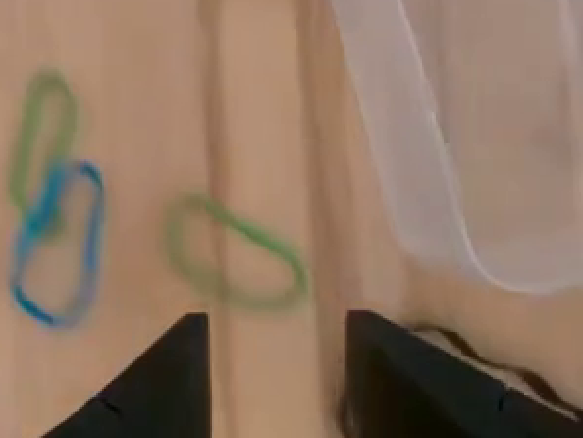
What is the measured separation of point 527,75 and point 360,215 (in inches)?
4.46

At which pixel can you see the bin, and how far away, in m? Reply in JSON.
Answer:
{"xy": [525, 57], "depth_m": 0.335}

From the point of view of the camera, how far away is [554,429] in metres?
0.07

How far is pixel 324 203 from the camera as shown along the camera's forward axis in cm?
30.4

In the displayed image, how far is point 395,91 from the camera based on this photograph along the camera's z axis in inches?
12.50

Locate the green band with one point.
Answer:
(236, 250)

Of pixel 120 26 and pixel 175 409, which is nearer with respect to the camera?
pixel 175 409

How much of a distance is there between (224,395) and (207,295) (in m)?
0.05

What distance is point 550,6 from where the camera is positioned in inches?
13.40

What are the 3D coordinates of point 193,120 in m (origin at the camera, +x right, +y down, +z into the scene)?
(-0.046, -0.046, 0.293)

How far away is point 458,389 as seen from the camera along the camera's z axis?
0.254 feet

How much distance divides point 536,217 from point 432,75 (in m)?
0.09

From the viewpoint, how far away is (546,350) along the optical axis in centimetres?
32.6

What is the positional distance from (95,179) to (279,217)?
0.284 feet

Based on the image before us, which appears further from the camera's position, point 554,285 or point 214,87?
point 554,285

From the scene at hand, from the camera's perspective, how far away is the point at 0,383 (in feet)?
0.87

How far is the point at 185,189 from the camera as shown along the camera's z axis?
289 millimetres

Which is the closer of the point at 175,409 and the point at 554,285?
the point at 175,409

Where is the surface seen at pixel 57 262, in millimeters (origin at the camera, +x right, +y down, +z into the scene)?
(-104, 19, 274)
